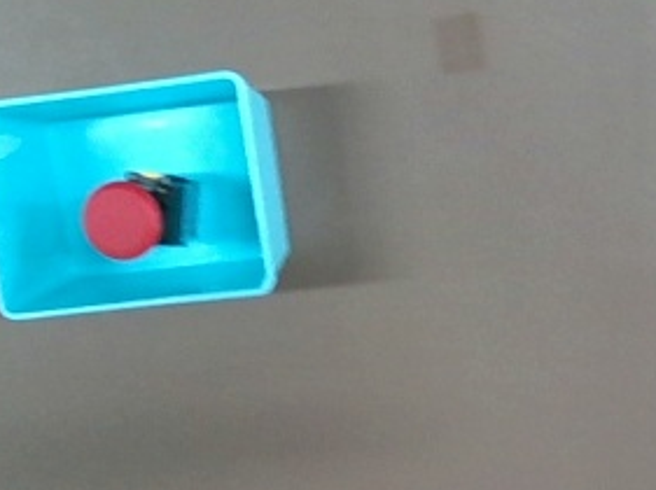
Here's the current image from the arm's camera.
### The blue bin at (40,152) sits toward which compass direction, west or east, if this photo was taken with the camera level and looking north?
west

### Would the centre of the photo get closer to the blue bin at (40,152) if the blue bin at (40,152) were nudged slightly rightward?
yes

